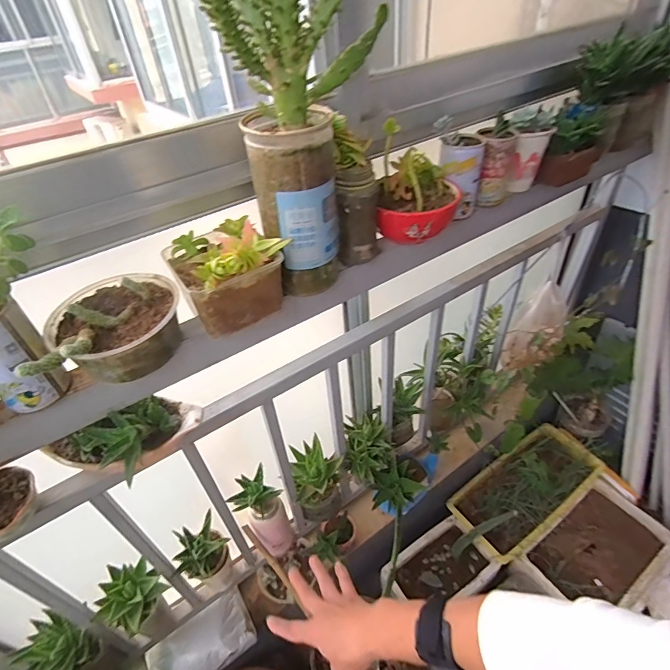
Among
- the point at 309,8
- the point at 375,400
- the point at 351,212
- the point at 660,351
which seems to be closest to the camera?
the point at 309,8

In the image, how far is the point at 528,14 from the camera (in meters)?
1.00

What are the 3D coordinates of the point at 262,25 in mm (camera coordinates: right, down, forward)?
(-72, -304, 390)

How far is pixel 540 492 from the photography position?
1.16m

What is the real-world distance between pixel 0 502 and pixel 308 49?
0.62 meters

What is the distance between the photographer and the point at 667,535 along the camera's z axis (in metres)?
1.13

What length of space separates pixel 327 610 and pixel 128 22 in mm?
2693

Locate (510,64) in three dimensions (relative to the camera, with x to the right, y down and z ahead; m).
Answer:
(0.379, -0.587, 0.878)

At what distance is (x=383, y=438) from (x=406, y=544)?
1.192 ft

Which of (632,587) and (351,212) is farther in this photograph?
(632,587)

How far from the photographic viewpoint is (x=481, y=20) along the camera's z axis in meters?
1.17

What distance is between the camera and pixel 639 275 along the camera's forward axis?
103.4 cm

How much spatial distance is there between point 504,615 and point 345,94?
59.0 cm

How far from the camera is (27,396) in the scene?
41.1 centimetres

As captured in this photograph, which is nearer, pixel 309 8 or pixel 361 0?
pixel 309 8

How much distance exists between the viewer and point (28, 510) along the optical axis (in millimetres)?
489

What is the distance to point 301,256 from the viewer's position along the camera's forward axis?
50.4 centimetres

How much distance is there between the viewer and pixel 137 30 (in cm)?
203.3

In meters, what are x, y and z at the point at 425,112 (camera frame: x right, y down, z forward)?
(0.215, -0.534, 0.966)

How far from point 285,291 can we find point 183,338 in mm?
144

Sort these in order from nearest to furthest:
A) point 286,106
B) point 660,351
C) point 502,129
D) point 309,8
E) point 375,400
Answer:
point 309,8 < point 286,106 < point 502,129 < point 375,400 < point 660,351

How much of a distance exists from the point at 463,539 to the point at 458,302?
0.62 m

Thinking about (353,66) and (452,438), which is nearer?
(353,66)
